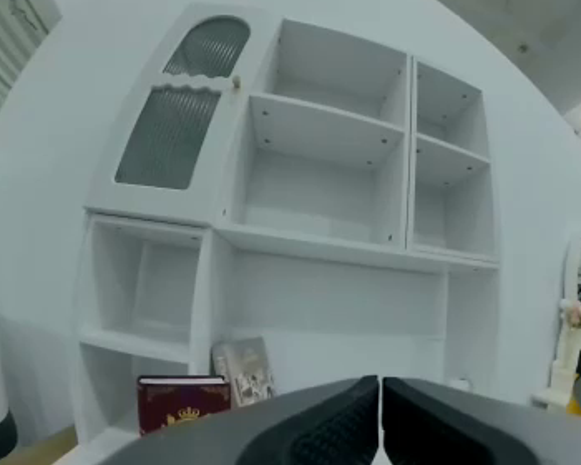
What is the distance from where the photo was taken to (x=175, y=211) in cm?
50.9

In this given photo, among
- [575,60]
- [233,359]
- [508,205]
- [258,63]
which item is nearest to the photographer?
[233,359]

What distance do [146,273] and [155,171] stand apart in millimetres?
333

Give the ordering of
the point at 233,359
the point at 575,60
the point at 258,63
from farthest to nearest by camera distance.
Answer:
1. the point at 575,60
2. the point at 258,63
3. the point at 233,359

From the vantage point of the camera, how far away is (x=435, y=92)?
2.390ft

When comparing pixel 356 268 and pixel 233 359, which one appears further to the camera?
pixel 356 268

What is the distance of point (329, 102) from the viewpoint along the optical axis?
0.86 meters

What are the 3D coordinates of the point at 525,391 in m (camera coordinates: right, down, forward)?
(0.948, 0.696, 0.629)

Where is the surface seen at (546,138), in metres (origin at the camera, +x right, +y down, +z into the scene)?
(1.414, -0.610, 0.915)

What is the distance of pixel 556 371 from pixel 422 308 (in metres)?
0.84

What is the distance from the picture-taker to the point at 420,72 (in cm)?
67.7

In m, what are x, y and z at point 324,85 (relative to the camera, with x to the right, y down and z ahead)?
(0.097, -0.543, 0.871)

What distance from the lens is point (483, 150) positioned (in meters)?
0.61

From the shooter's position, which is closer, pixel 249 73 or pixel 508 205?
pixel 249 73

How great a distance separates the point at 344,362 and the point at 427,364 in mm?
290

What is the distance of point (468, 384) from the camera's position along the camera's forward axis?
0.51m

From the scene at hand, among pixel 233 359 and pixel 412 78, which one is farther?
pixel 412 78

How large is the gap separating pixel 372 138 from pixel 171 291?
2.284ft

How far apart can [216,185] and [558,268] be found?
4.774 feet

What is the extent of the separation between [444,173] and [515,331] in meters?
0.73

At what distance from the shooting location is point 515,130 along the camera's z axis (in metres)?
0.90

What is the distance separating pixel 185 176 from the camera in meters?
0.53

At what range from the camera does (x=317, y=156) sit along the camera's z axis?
2.619 feet
